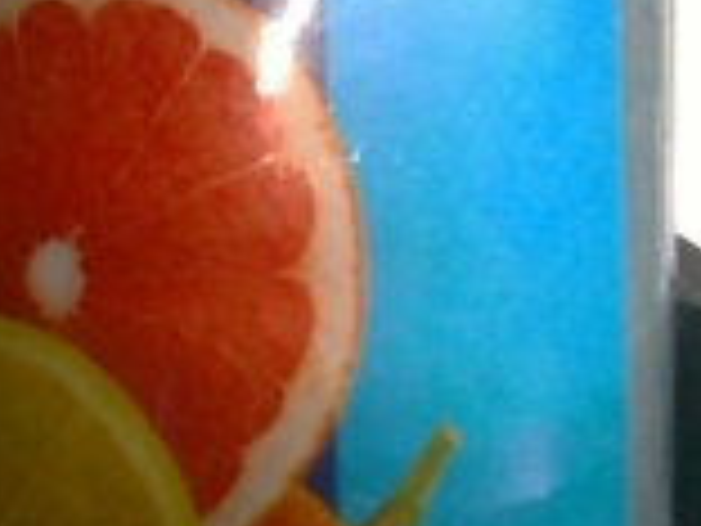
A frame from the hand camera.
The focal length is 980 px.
Tell me the distance from the viewpoint to the surface at <150, 478>.
1) 6 cm 2) 13 cm
1)
From the camera, how far is the surface at <240, 38>?
1) 7 cm 2) 10 cm
1)
Distance of the surface at <501, 200> from the lens?
1) 4 cm 2) 7 cm
2)
Where along the depth axis is the surface at <559, 47>, counting from the camera?
1) 15 cm 2) 7 cm
2)
